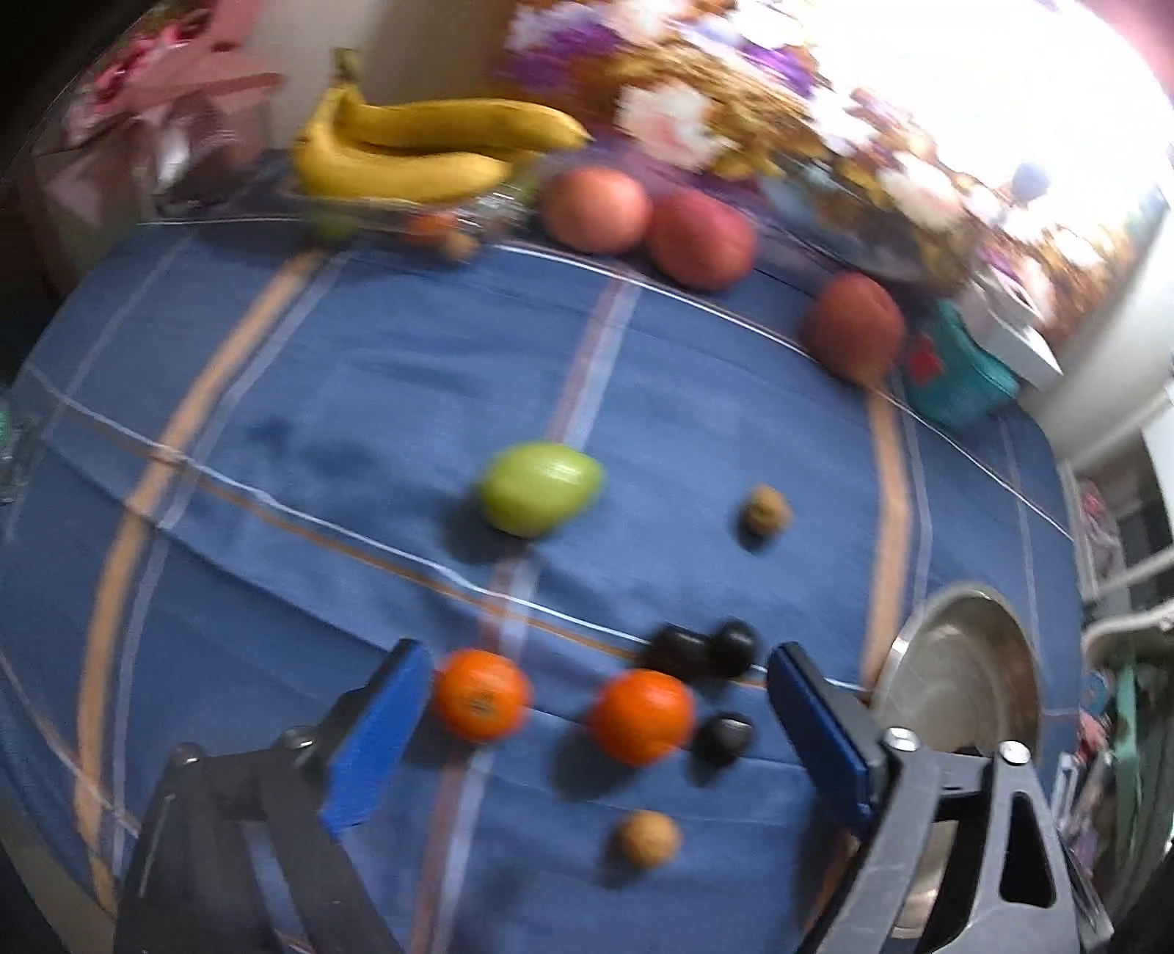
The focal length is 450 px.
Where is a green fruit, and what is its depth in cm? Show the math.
Pixel: (536, 485)
Edges: (485, 516), (585, 455)
Span in pixels = sqrt((585 - 485)^2 + (516 - 455)^2) = 117 px
Real span: about 5.0 cm
Depth = focal length * real span / span in pixels = 450 * 5.0 / 117 = 19.2 cm
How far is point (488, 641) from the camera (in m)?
0.18
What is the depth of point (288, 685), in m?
0.16
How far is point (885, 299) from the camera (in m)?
0.24
